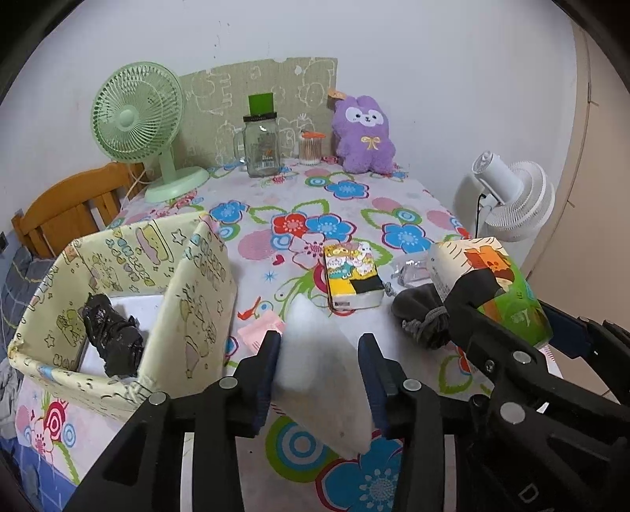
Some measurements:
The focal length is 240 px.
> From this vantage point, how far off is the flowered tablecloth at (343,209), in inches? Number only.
14.8
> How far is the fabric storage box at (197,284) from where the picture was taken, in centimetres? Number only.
14.4
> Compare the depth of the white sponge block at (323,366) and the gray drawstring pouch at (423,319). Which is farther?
gray drawstring pouch
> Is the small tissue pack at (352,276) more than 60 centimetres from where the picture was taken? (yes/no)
no
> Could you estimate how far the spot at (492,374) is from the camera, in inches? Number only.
2.4
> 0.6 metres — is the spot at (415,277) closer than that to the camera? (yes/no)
yes
